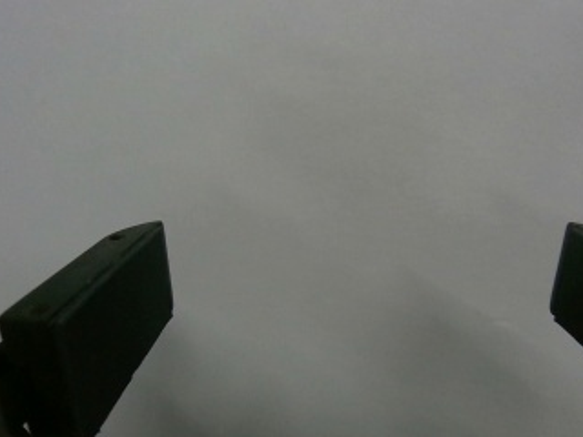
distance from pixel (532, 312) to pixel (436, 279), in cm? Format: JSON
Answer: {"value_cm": 3.3}
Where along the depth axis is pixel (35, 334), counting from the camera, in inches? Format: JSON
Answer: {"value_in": 2.3}
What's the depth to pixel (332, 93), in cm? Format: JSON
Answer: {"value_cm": 16.3}
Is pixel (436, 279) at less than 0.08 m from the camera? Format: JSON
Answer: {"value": false}
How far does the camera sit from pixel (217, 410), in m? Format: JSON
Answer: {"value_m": 0.127}
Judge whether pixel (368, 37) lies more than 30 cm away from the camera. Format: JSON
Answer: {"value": false}
